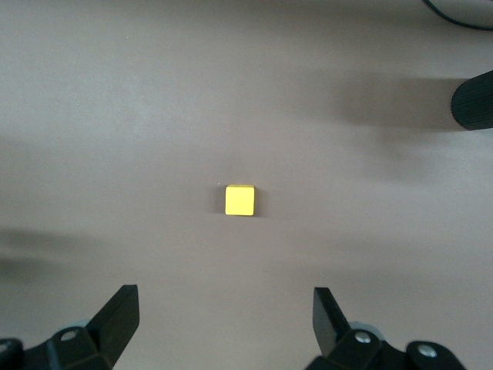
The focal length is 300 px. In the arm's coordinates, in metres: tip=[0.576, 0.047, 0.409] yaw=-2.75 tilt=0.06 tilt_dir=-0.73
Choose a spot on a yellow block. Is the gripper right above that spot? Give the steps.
Yellow block: pixel (240, 196)
Where the gripper would land: (246, 207)
Error right in the picture ~ -0.010 m
Error up in the picture ~ 0.020 m
Picture right, in the arm's axes = (cos(yaw), sin(yaw)) = (cos(-2.75), sin(-2.75)) = (-0.924, -0.382)
Picture up, in the arm's axes = (-sin(yaw), cos(yaw)) = (0.382, -0.924)
Move = error right * picture right + error up * picture up = -0.010 * (-0.924, -0.382) + 0.020 * (0.382, -0.924) = (0.017, -0.015) m
Target = tip + move = (0.576, 0.047) + (0.017, -0.015) = (0.593, 0.032) m
Length of the move = sqrt(0.017**2 + (-0.015)**2) = 0.023 m
Lined up (within 0.02 m)? 0.023 >= 0.02, so no
